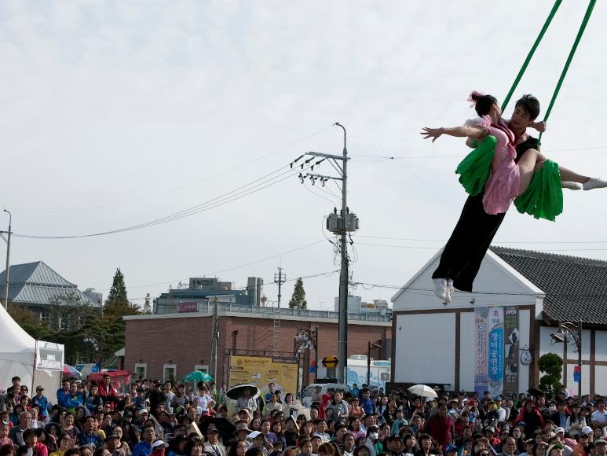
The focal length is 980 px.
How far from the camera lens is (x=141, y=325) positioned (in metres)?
49.4

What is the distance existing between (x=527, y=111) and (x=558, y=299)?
1128 inches

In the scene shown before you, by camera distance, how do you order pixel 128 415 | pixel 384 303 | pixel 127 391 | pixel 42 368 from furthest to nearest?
pixel 384 303, pixel 127 391, pixel 42 368, pixel 128 415

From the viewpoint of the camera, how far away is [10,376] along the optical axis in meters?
19.8

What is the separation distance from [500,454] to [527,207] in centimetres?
749

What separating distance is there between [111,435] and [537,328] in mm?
24266

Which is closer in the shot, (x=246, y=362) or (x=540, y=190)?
(x=540, y=190)

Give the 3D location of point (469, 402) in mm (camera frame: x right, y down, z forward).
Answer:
(3160, 3338, 18761)

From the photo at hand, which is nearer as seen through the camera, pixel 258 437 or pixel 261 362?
pixel 258 437

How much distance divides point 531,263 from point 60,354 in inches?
772

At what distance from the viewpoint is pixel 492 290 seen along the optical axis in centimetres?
3361

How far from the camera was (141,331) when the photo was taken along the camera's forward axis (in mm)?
49311

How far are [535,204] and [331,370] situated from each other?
33.3m

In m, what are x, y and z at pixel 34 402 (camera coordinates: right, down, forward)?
(-4.23, 2.75, 15.22)

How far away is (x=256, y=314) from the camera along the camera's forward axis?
47.1 metres

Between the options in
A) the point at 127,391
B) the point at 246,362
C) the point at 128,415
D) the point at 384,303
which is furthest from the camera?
the point at 384,303

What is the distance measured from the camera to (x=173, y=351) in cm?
4702

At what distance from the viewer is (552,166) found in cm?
566

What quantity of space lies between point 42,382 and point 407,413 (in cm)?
765

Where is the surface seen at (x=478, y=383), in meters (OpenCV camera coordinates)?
(5.86, 5.20, 32.98)

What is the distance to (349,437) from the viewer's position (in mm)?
11409

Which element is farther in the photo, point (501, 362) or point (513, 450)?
point (501, 362)

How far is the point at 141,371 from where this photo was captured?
4875cm
